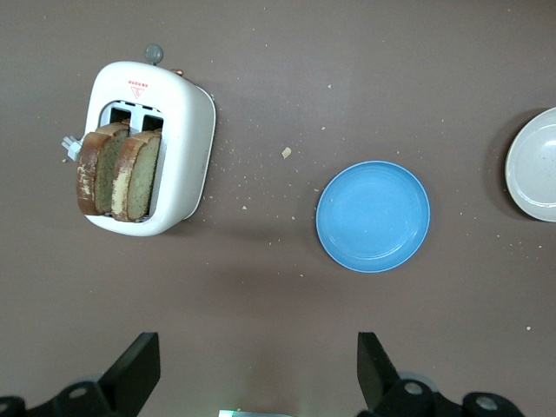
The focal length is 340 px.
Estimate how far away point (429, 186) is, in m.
0.60
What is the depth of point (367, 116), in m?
0.57
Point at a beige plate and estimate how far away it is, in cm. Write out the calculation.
Pixel: (534, 164)
Edges: (530, 120), (530, 215)
Apparent span = 215 − 120 = 95 px
Actual span ≈ 16.3 cm
Distance = focal length × actual span / apparent span = 340 × 16.3 / 95 = 58.3 cm
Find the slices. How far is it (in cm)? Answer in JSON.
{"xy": [121, 169], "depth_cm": 36.0}
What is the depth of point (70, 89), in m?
0.56
